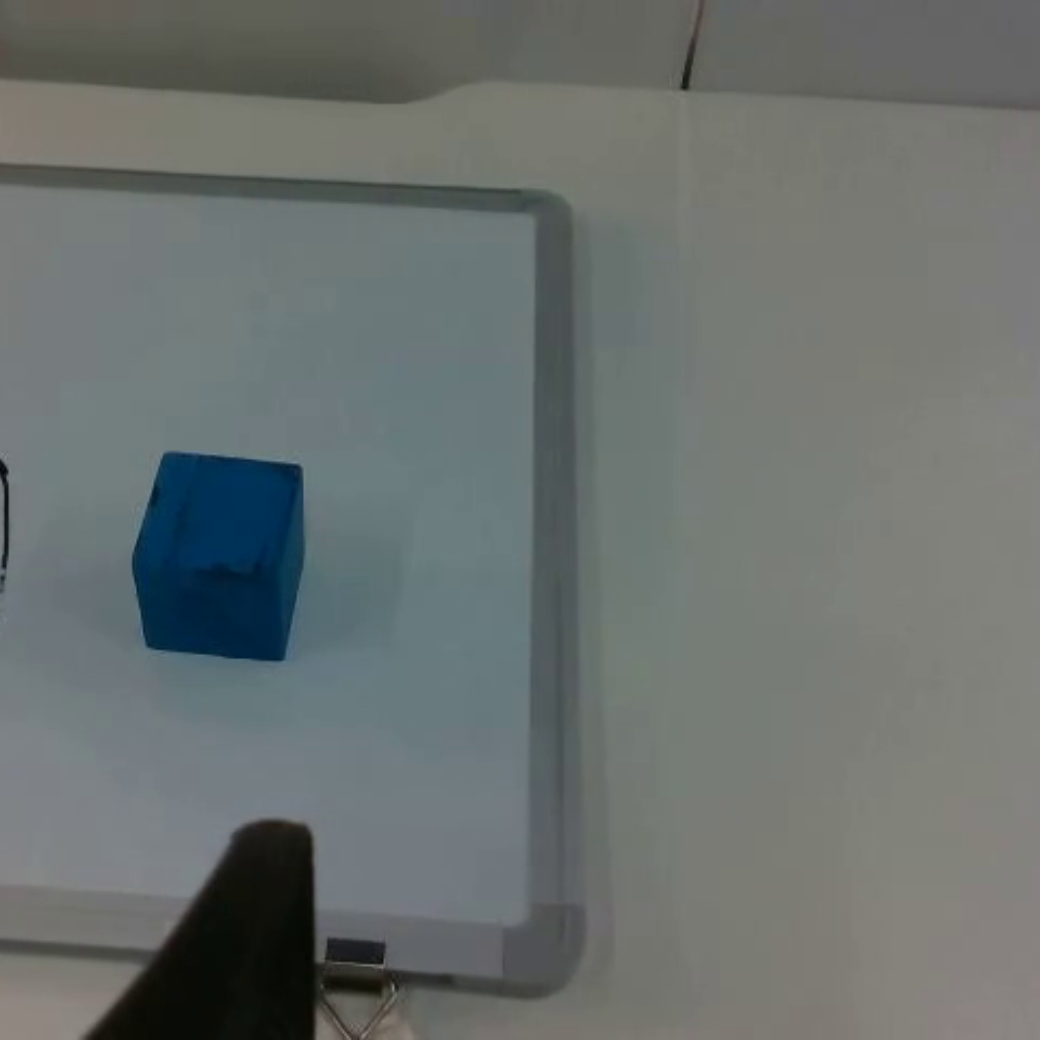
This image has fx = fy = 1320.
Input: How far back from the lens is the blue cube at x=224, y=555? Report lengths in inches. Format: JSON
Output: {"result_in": 16.7}
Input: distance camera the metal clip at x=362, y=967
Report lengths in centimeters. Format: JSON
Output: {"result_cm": 38.4}
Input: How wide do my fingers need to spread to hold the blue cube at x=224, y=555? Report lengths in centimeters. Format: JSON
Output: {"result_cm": 5.8}
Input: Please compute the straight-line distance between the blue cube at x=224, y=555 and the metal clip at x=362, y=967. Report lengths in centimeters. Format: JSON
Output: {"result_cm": 13.4}
